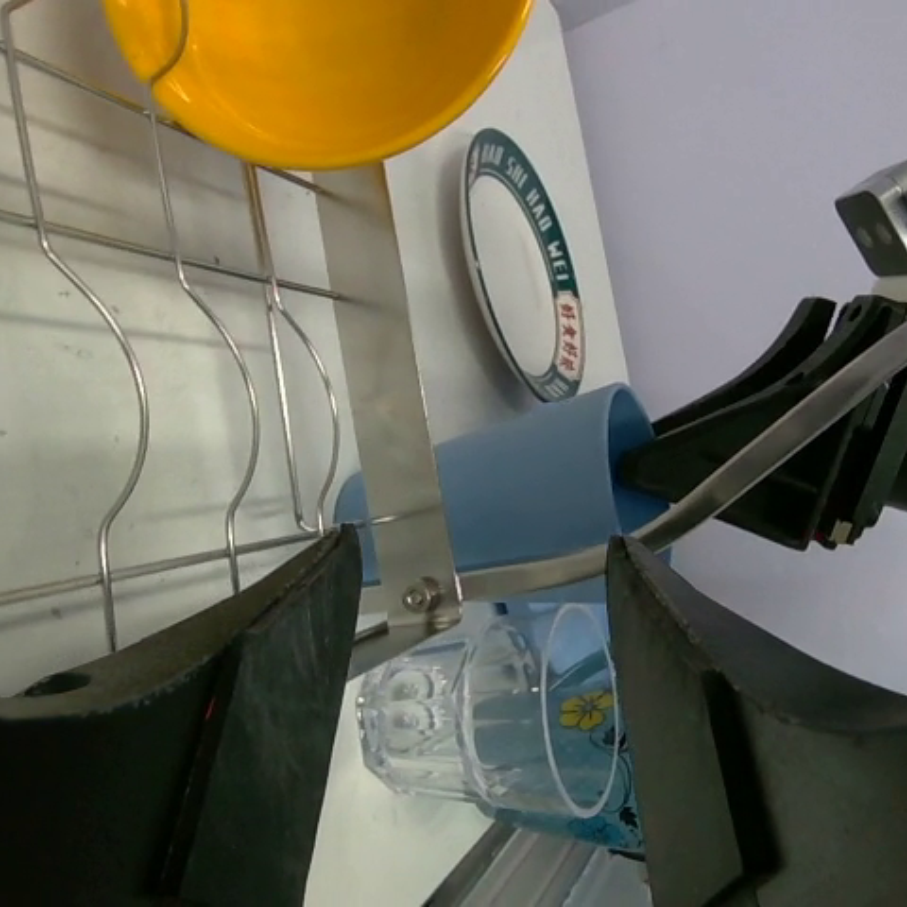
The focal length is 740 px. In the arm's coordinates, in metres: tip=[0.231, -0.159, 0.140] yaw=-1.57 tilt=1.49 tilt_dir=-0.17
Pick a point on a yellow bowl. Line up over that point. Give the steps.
Yellow bowl: pixel (290, 84)
Where the gripper would land: (57, 621)
Error right in the picture ≈ -0.026 m (measured in the arm's xy plane; from this camera angle, the point appears right of the landing spot)
Error up in the picture ≈ 0.151 m
Picture right, in the arm's axes = (cos(yaw), sin(yaw)) = (cos(-1.57), sin(-1.57)) = (0.001, -1.000)
Picture up, in the arm's axes = (-sin(yaw), cos(yaw)) = (1.000, 0.001)
Move = error right * picture right + error up * picture up = -0.026 * (0.001, -1.000) + 0.151 * (1.000, 0.001) = (0.151, 0.026) m
Goal = tip + move = (0.231, -0.159) + (0.151, 0.026) = (0.382, -0.133) m
Distance to move = sqrt(0.151^2 + 0.026^2) = 0.153 m
Lined up to begin with (within 0.02 m)? 0.153 >= 0.02, so no
